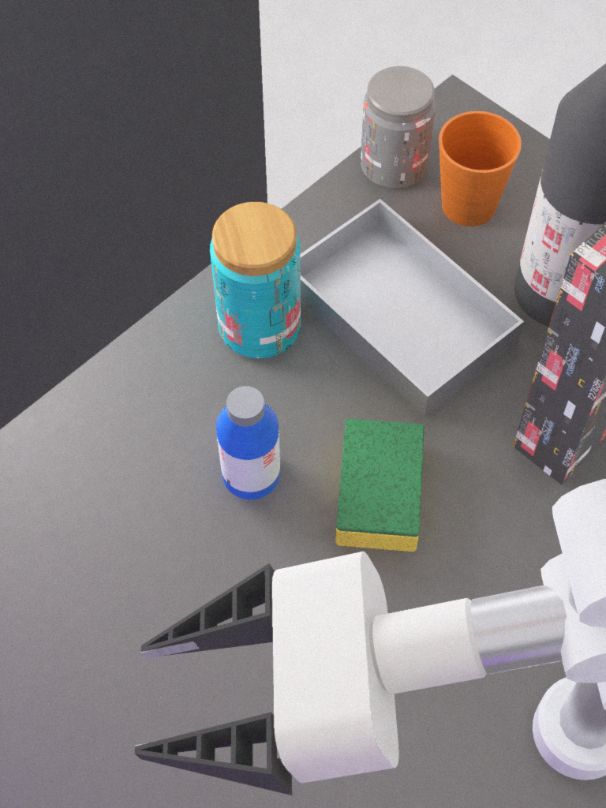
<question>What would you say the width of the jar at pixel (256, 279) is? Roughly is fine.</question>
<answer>8 cm</answer>
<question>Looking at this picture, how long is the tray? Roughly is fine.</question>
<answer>20 cm</answer>
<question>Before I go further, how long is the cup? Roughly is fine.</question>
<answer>11 cm</answer>
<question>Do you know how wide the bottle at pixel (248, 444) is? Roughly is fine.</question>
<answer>5 cm</answer>
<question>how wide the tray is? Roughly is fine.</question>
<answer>13 cm</answer>
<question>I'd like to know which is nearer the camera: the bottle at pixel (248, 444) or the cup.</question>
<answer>The bottle</answer>
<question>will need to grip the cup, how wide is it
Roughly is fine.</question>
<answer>7 cm</answer>
